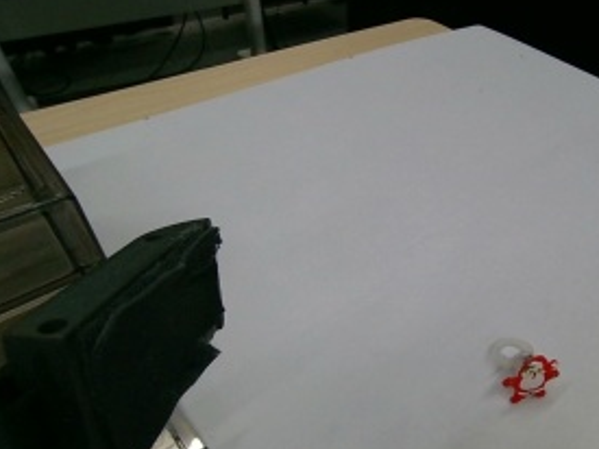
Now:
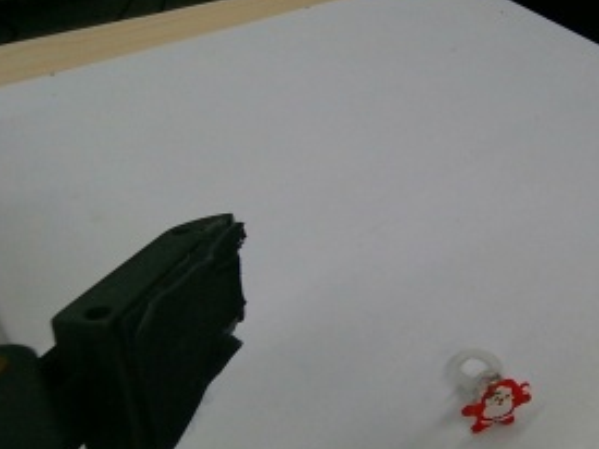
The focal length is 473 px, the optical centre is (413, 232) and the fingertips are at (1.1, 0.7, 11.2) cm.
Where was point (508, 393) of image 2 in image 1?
[540, 368]
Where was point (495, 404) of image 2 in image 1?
[530, 377]
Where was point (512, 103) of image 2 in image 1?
[533, 136]
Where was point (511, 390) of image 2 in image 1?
[542, 365]
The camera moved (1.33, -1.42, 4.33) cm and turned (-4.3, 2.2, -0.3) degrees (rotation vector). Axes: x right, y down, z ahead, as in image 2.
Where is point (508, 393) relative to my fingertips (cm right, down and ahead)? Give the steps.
In image 1: (540, 368)
Lens distortion: small
Without the rotation = (540, 368) rotated by (4.3, -2.2, 0.3) degrees = (518, 330)
Disparity in y = 330 − 393 = -63 px
Pixels from centre = 330 − 232 = 98 px
Depth = (focal length × move down − pixels from centre × move ahead) / disparity = (473 × (-1.42) − 98 × 4.33) / (-63) = (-671.66 − 424.34) / (-63) = -1096 / (-63) = 17.4 cm
Right of the camera = (x − centre x) × depth / focal length = (508 − 413) × 17.4 / 473 = 3.5 cm
Down from the camera = (y − centre y) × depth / focal length = (393 − 232) × 17.4 / 473 = 5.9 cm
From the fingertips = (right, down, depth) − fingertips = (3.5, 5.9, 17.4) − (1.1, 0.7, 11.2) = (2.4, 5.2, 6.2) cm
Would closing now pinch that exact spot? no
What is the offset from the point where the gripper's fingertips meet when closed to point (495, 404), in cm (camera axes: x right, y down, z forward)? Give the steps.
In image 1: (530, 377)
Lens distortion: small
Without the rotation = (530, 377) rotated by (4.3, -2.2, 0.3) degrees = (508, 338)
Disparity in y = 338 − 404 = -66 px
Pixels from centre = 338 − 232 = 106 px
Depth = (focal length × move down − pixels from centre × move ahead) / disparity = (473 × (-1.42) − 106 × 4.33) / (-66) = (-671.66 − 458.98) / (-66) = -1130.64 / (-66) = 17.1 cm
Right of the camera = (x − centre x) × depth / focal length = (495 − 413) × 17.1 / 473 = 3.0 cm
Down from the camera = (y − centre y) × depth / focal length = (404 − 232) × 17.1 / 473 = 6.2 cm
From the fingertips = (right, down, depth) − fingertips = (3.0, 6.2, 17.1) − (1.1, 0.7, 11.2) = (1.9, 5.5, 5.9) cm
Would closing now pinch that exact spot? no
